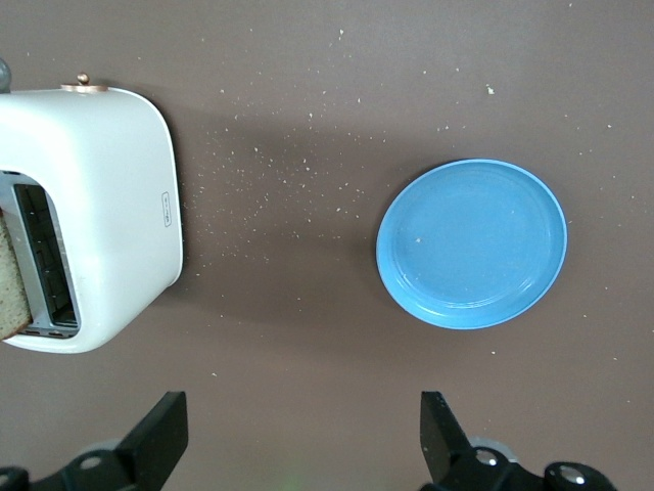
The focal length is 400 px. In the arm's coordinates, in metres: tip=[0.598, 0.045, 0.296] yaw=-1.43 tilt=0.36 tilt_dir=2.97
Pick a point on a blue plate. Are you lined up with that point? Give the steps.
Blue plate: at (473, 235)
Spot straight below the gripper: (351, 192)
Gap right in the image ≈ 0.136 m
Gap up in the image ≈ -0.045 m
Image right, in the arm's axes = (cos(yaw), sin(yaw)) = (cos(-1.43), sin(-1.43)) = (0.140, -0.990)
Image up, in the arm's axes = (-sin(yaw), cos(yaw)) = (0.990, 0.140)
Move = gap right × image right + gap up × image up = 0.136 × (0.140, -0.990) + (-0.045) × (0.990, 0.140) = (-0.026, -0.141) m
New position = tip + move = (0.598, 0.045) + (-0.026, -0.141) = (0.572, -0.096) m
Length of the move = √((-0.026)² + (-0.141)²) = 0.143 m
Lined up (within 0.02 m)? 0.143 ≥ 0.02, so no
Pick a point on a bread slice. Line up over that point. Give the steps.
Bread slice: at (14, 309)
Spot straight below the gripper: (351, 192)
Gap right in the image ≈ -0.274 m
Gap up in the image ≈ -0.055 m
Image right, in the arm's axes = (cos(yaw), sin(yaw)) = (cos(-1.43), sin(-1.43)) = (0.140, -0.990)
Image up, in the arm's axes = (-sin(yaw), cos(yaw)) = (0.990, 0.140)
Move = gap right × image right + gap up × image up = -0.274 × (0.140, -0.990) + (-0.055) × (0.990, 0.140) = (-0.093, 0.264) m
New position = tip + move = (0.598, 0.045) + (-0.093, 0.264) = (0.505, 0.309) m
Length of the move = √((-0.093)² + 0.264²) = 0.280 m
Lined up already (within 0.02 m)? 0.280 ≥ 0.02, so no
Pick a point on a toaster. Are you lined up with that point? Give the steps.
Toaster: at (89, 199)
Spot straight below the gripper: (351, 192)
Gap right in the image ≈ -0.194 m
Gap up in the image ≈ 0.037 m
Image right, in the arm's axes = (cos(yaw), sin(yaw)) = (cos(-1.43), sin(-1.43)) = (0.140, -0.990)
Image up, in the arm's axes = (-sin(yaw), cos(yaw)) = (0.990, 0.140)
Move = gap right × image right + gap up × image up = -0.194 × (0.140, -0.990) + 0.037 × (0.990, 0.140) = (0.009, 0.197) m
New position = tip + move = (0.598, 0.045) + (0.009, 0.197) = (0.607, 0.242) m
Length of the move = √(0.009² + 0.197²) = 0.197 m
Lined up (within 0.02 m)? 0.197 ≥ 0.02, so no
